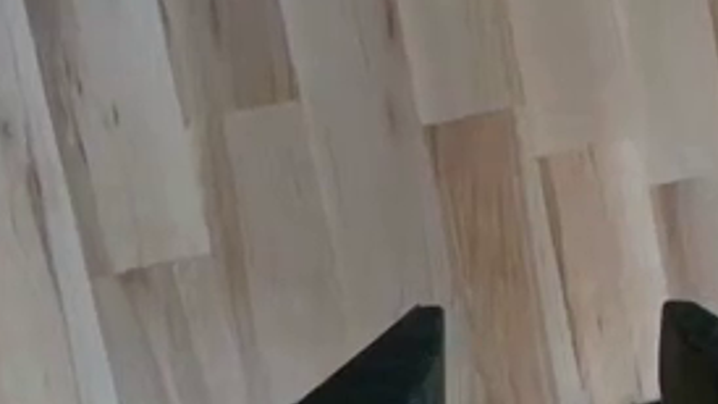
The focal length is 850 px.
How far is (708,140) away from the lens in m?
0.35

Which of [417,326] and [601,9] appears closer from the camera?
[417,326]

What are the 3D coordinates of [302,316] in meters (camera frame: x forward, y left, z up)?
(0.334, 0.020, -0.044)

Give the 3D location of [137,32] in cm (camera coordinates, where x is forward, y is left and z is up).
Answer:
(32.4, 7.9, 6.2)

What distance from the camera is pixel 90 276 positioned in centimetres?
32.5

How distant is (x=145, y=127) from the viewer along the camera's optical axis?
0.33 metres

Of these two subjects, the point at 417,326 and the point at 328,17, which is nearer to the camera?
the point at 417,326

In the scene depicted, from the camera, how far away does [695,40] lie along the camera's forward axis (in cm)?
34.9

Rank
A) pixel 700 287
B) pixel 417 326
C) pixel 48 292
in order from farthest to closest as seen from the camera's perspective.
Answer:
1. pixel 700 287
2. pixel 48 292
3. pixel 417 326

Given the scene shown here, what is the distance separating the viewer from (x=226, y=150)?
329 mm

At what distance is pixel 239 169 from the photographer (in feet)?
1.08

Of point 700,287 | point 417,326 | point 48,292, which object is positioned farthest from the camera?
point 700,287

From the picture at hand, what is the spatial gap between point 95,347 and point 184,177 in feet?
0.23

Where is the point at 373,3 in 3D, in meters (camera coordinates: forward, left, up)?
(0.333, -0.007, 0.077)

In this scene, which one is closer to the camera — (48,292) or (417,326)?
(417,326)

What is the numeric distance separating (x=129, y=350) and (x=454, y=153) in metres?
0.14

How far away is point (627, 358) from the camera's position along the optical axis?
350 mm

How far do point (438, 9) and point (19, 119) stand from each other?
15.9cm

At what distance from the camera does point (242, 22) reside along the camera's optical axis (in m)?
0.33

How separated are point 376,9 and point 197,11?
67 mm

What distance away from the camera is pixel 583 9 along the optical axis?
13.49 inches

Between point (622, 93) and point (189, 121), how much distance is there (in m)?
0.17

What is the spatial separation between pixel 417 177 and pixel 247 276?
76 mm
